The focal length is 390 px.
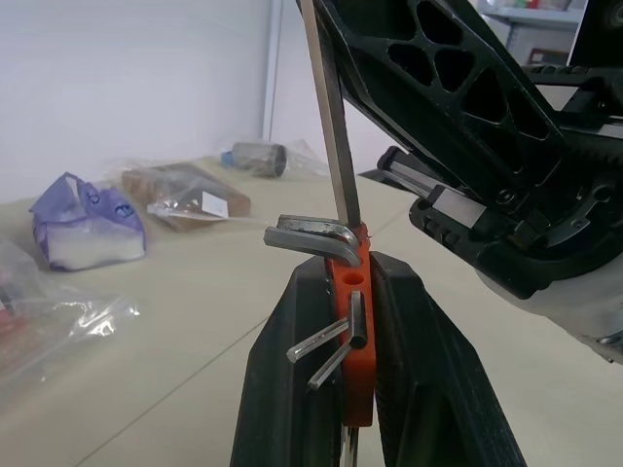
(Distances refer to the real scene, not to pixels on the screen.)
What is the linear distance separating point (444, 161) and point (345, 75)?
0.03m

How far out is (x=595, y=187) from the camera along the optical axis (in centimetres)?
8.9

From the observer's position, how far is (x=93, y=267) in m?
0.40

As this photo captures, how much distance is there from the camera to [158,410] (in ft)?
0.89

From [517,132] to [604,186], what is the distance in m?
0.03

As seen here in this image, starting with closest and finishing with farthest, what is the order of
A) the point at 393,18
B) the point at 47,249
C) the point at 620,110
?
the point at 393,18 → the point at 620,110 → the point at 47,249

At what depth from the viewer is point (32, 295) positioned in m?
0.32

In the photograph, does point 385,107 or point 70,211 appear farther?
point 70,211

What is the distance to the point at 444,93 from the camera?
0.07 meters

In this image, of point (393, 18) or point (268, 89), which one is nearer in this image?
point (393, 18)

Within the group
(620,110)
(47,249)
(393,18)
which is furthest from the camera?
(47,249)

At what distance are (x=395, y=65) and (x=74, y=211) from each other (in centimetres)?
42.1

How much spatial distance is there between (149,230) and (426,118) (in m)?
0.47

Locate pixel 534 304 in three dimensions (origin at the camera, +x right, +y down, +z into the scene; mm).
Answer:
(73, 22, 124)

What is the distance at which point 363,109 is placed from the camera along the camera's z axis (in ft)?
0.26

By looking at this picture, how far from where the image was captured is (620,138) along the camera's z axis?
0.279 ft

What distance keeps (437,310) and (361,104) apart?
0.142 ft

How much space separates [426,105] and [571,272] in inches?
2.66

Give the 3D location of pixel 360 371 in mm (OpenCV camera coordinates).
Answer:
(8, 23, 66)

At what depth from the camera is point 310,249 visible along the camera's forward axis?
0.08m

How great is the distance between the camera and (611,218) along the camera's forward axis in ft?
0.30

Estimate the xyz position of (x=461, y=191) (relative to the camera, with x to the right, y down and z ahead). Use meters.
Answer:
(0.040, -0.012, 0.102)
